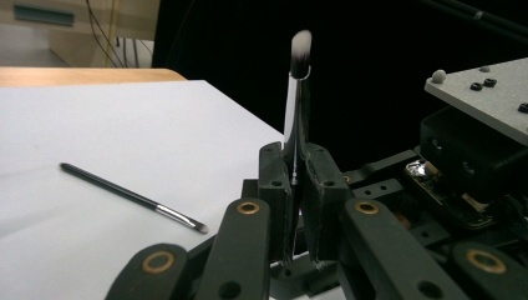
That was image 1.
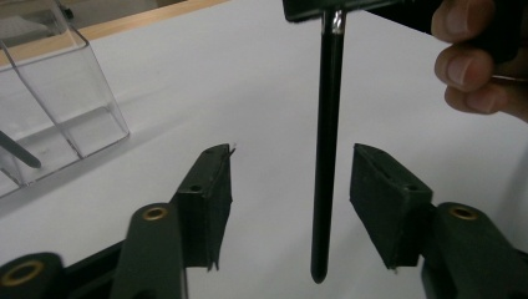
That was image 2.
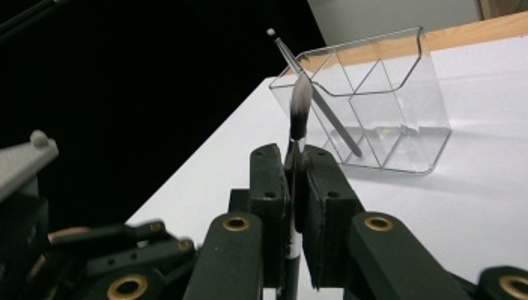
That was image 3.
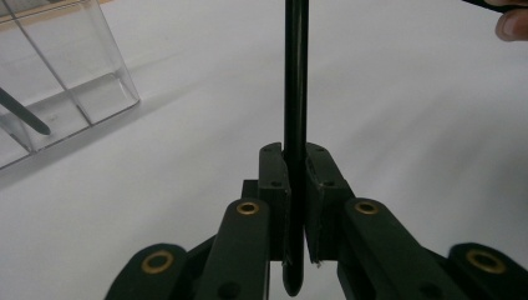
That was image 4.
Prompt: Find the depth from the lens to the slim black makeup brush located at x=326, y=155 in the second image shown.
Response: 7.8 centimetres from the camera.

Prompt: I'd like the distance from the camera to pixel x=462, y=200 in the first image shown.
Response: Roughly 13.6 centimetres.

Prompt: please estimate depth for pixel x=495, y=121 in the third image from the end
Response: Roughly 27.0 centimetres from the viewpoint.

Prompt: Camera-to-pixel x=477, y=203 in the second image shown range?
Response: Somewhere near 20.5 centimetres.

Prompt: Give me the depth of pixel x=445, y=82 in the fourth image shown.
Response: 25.5 centimetres, roughly.

